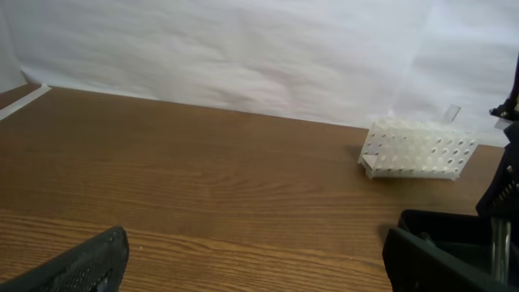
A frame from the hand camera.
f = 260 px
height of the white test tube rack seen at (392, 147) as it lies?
Roughly 3.7 inches.
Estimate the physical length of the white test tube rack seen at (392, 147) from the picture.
Roughly 7.3 inches.
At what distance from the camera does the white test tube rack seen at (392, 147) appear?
Roughly 17.4 inches.
